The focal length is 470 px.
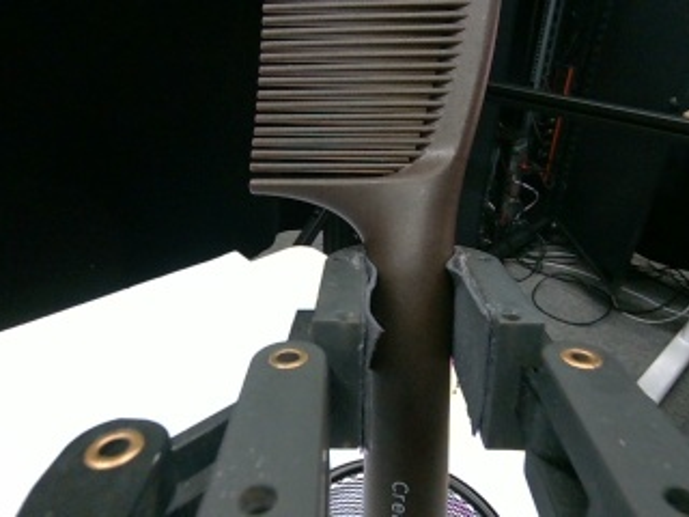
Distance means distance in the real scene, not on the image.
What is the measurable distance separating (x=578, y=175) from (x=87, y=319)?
1.646 m

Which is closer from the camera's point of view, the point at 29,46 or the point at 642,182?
the point at 29,46

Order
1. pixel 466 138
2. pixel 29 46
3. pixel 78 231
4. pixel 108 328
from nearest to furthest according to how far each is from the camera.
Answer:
pixel 466 138 → pixel 108 328 → pixel 29 46 → pixel 78 231

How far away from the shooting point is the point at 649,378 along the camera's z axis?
119.8cm

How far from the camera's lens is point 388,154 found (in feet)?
0.270

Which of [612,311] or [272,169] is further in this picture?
[612,311]

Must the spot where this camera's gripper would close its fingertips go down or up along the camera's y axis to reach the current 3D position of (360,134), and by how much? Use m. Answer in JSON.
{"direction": "up", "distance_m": 0.029}

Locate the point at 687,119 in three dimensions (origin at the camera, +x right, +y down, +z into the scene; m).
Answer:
(0.579, -0.234, 0.752)

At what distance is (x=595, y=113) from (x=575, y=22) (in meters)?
0.949

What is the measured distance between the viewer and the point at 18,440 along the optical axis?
0.318 metres

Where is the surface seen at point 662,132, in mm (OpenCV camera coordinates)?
(545, -216, 769)

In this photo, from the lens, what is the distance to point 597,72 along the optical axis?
60.55 inches

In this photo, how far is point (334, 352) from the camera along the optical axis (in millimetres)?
69

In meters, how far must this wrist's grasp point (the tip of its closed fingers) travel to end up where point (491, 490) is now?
0.232

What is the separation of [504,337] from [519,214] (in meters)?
1.832

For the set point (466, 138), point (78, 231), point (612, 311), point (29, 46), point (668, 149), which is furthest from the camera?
point (612, 311)

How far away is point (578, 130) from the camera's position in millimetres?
1620

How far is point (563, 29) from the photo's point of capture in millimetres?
1574

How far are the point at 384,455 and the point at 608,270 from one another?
1633mm

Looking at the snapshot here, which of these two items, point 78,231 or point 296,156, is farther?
point 78,231

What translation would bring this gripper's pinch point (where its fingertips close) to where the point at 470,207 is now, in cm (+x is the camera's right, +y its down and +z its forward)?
(41.3, -17.8, 145.3)

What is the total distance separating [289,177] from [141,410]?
31.3cm

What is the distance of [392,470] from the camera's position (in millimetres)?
86

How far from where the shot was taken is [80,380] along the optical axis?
36.6 centimetres

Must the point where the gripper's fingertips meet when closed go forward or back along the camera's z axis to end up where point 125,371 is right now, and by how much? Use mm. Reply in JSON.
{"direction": "forward", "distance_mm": 263}

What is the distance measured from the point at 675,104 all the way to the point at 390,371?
1.462 metres

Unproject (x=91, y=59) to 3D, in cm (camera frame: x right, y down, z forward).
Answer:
(-34.5, -27.3, 65.5)
